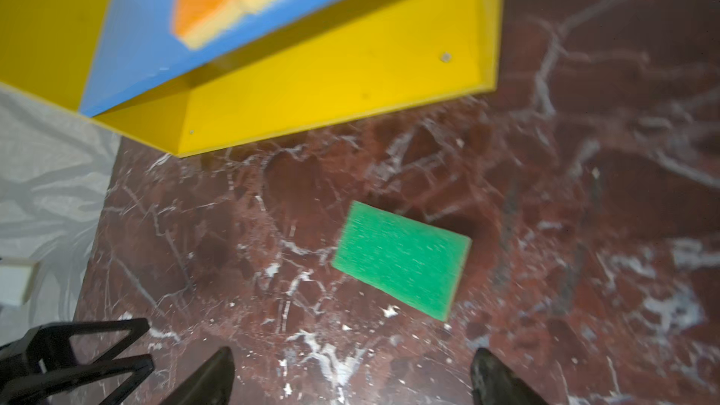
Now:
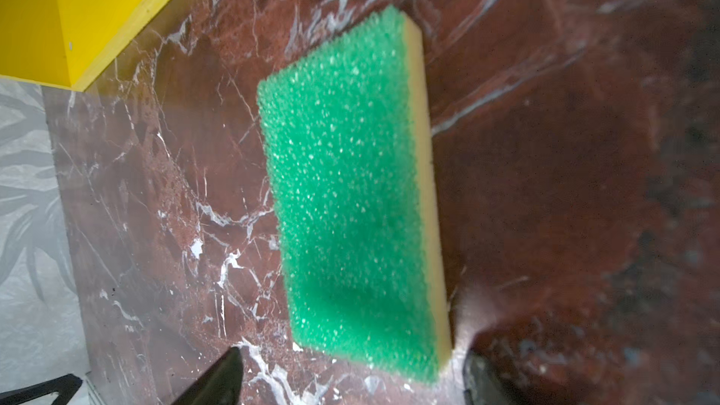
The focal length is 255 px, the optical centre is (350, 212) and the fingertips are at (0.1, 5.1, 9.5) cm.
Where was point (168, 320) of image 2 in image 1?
[219, 328]
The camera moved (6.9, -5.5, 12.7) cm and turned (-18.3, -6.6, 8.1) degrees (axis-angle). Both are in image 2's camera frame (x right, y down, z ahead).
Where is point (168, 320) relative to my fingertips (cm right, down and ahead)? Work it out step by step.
Match in image 1: (219, 328)
Lens distortion: small
Without the rotation = (219, 328) rotated by (18.3, 6.6, -8.1) degrees = (274, 249)
Disparity in x = 274 - 168 = 106 px
Pixels from centre = 274 - 350 = -76 px
Depth = (focal length * move right - pixels from centre * move ahead) / disparity = (255 * 6.9 - (-76) * 12.7) / 106 = (1759.5 - (-965.2)) / 106 = 2724.7 / 106 = 25.7 cm
Right of the camera ~ -18.3 cm
Down from the camera ~ 10.1 cm
Offset = (right, down, depth) - fingertips = (-18.3, 10.1, 25.7) - (0.1, 5.1, 9.5) = (-18.4, 5.0, 16.2) cm
If I closed now, would that point be between the fingertips? no
